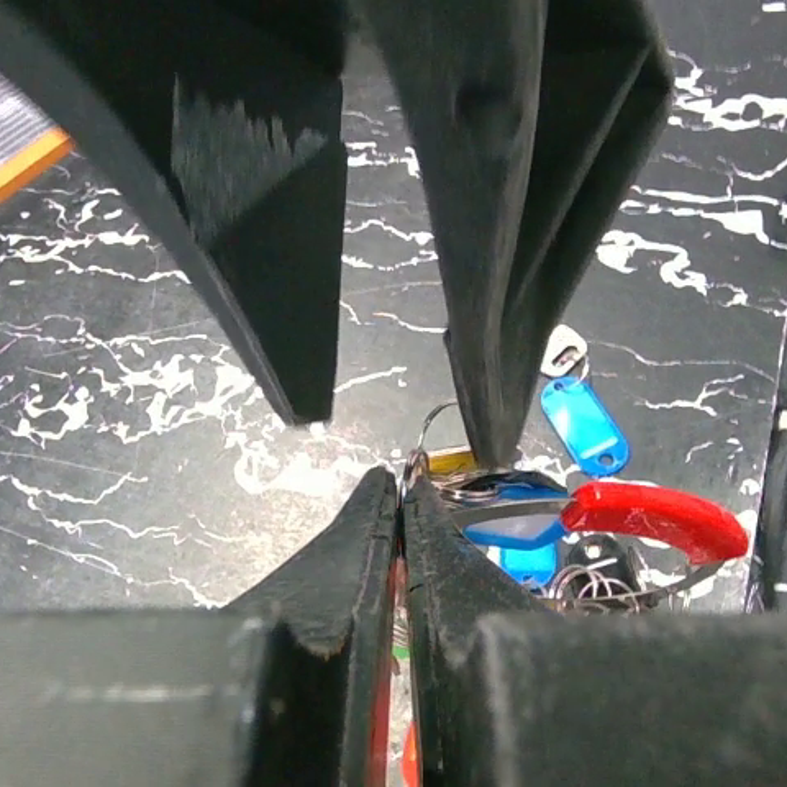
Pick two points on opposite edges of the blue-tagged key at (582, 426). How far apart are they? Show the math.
Actual span ≈ 2.2 cm
Edge pixels: (563, 440), (607, 411)
Apparent span = √((607 - 563)² + (440 - 411)²) = 53 px
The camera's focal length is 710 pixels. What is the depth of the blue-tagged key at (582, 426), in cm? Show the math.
Distance = focal length × actual span / apparent span = 710 × 2.2 / 53 = 29.5 cm
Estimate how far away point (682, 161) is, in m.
0.359
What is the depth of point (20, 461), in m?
0.350
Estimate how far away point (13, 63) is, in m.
0.099
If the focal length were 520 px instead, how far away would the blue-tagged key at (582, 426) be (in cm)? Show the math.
Distance = focal length × actual span / apparent span = 520 × 2.2 / 53 = 21.6 cm
